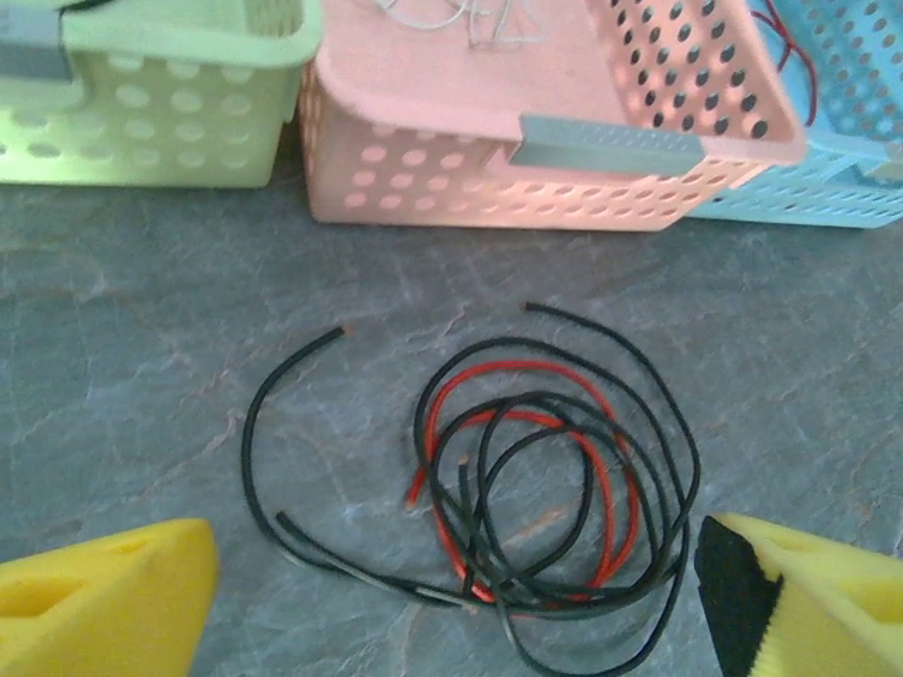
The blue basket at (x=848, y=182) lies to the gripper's right.
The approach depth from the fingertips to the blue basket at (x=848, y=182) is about 241 mm.
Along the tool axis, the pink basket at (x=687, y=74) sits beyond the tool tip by 250 mm.
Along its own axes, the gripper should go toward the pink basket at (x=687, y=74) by 121 mm to the right and 72 mm up.
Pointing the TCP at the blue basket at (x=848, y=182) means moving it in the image up.
